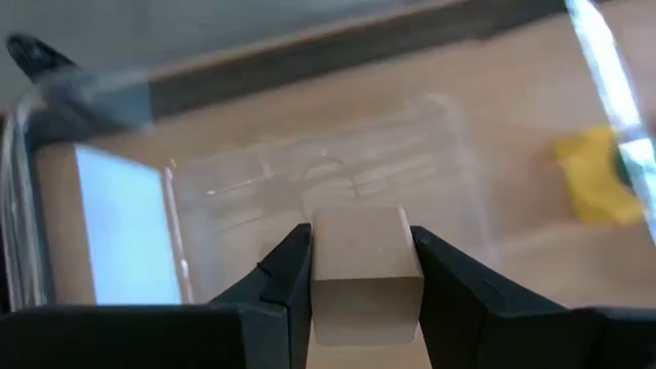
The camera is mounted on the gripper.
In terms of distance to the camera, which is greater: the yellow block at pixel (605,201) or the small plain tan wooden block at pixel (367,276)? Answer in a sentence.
The yellow block sits farther back.
